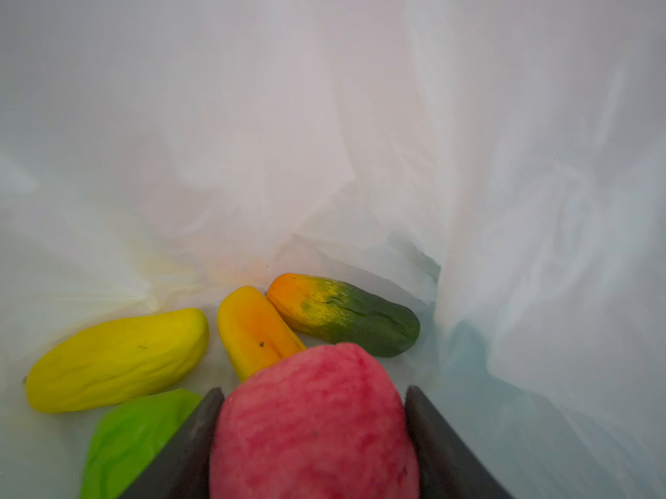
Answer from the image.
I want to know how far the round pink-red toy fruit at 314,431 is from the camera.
I'd say 7.3 cm.
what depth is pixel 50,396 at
The depth is 18.2 cm.
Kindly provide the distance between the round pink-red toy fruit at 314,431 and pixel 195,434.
About 3.1 cm apart.
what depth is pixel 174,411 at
Somewhere near 15.1 cm.
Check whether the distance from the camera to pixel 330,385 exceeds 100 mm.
no
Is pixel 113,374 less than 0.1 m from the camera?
no
